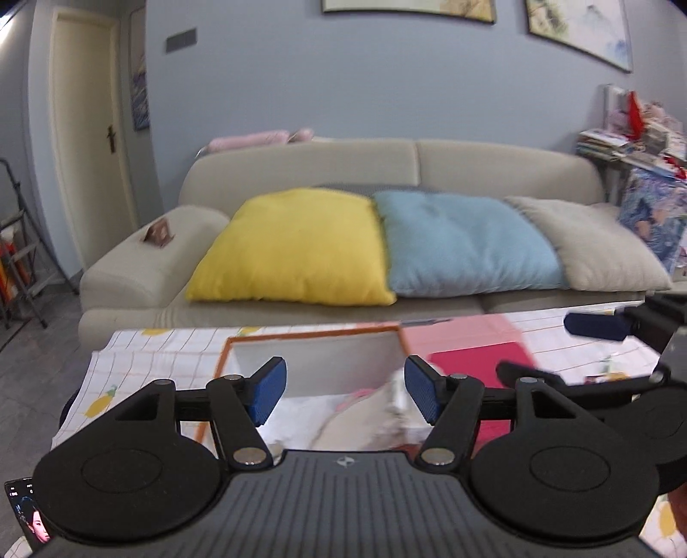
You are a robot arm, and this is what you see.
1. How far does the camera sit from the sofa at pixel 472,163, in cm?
114.2
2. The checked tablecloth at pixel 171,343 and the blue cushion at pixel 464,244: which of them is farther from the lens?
blue cushion
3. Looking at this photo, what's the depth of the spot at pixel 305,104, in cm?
120.7
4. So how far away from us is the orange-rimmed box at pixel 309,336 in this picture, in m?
0.377
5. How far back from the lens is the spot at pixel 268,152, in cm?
118.8
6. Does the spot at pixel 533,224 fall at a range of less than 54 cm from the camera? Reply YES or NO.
NO.
